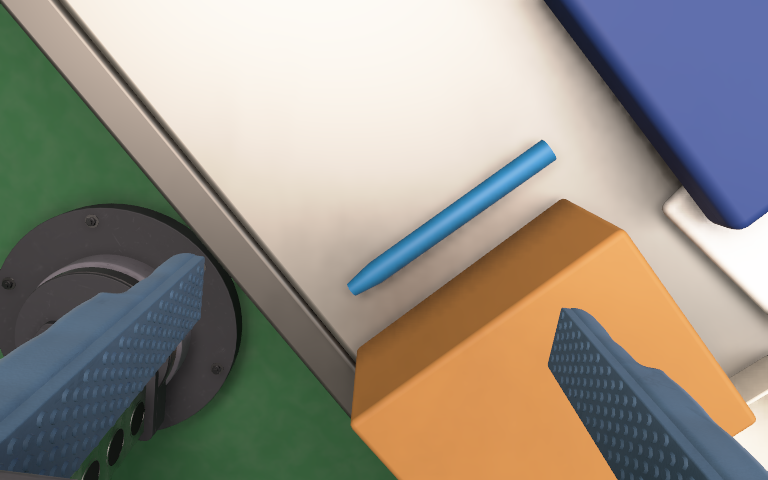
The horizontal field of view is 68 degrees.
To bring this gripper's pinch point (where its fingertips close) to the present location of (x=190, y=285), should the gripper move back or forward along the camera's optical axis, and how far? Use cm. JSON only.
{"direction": "back", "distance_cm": 2.0}

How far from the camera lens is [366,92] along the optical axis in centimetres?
36.4

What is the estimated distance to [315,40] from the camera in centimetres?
35.6

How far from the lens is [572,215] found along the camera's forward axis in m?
0.34

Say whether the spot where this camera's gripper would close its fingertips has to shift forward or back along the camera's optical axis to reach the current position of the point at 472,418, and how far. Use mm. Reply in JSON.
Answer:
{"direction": "forward", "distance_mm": 103}

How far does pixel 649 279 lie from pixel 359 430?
0.17 metres

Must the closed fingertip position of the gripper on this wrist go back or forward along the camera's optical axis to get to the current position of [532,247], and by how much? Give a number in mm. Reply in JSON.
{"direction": "forward", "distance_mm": 136}

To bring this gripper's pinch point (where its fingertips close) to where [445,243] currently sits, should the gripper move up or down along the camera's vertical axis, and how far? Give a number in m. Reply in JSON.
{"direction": "up", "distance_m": 0.024}

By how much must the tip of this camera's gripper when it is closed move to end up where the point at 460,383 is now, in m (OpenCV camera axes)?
(0.042, 0.051, 0.097)

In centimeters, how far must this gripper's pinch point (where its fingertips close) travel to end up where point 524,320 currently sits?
11.7

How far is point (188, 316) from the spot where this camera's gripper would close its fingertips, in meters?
0.07

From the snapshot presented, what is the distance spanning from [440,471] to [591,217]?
166 millimetres

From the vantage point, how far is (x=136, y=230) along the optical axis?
3.524 feet

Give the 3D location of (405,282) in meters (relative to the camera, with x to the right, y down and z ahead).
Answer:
(0.015, 0.030, 0.395)

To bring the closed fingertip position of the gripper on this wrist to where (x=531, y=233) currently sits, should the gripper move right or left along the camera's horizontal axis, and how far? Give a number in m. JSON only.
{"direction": "right", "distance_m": 0.096}

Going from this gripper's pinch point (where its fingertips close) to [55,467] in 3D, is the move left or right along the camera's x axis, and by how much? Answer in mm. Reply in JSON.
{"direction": "left", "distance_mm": 64}

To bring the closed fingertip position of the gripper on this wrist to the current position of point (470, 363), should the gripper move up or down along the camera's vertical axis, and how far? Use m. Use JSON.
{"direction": "down", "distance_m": 0.039}

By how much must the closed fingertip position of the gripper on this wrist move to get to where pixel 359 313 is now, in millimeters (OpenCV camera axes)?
(-16, 26, 194)

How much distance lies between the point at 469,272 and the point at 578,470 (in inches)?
5.29

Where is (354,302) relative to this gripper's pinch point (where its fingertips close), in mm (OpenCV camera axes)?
(-20, 18, 192)
